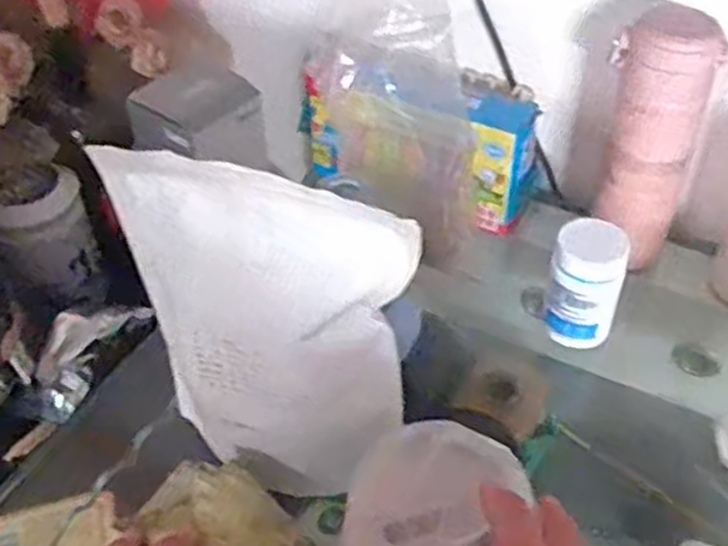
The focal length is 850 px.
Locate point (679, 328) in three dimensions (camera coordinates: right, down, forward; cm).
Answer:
(32.9, 5.8, 87.2)

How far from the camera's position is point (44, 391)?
2.599 feet

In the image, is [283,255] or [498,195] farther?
[498,195]

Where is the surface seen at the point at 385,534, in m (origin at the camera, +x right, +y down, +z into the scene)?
(0.011, 0.129, 0.418)

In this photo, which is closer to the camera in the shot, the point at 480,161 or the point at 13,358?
the point at 480,161

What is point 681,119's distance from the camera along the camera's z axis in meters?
0.61

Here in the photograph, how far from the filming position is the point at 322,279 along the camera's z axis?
42.6 centimetres

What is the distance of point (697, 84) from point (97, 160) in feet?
1.34

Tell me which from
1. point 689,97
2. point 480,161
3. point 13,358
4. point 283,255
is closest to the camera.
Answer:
point 283,255

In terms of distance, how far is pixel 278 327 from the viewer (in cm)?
44.5

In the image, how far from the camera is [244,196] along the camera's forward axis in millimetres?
427

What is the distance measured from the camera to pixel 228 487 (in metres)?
0.49

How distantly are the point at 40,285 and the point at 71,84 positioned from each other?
0.20 metres

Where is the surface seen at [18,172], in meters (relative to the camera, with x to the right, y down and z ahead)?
(-0.337, -0.098, 0.845)

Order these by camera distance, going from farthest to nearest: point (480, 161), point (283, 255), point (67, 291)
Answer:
point (67, 291) > point (480, 161) > point (283, 255)

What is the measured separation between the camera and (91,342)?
0.83 metres

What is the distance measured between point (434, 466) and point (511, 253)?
385mm

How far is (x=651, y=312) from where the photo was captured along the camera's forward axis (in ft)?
2.88

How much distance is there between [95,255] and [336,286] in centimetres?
53.5

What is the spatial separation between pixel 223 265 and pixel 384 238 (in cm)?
9.4

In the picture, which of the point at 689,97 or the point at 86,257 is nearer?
the point at 689,97

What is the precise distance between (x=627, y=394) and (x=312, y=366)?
55.4 centimetres

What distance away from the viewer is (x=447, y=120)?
2.065 ft
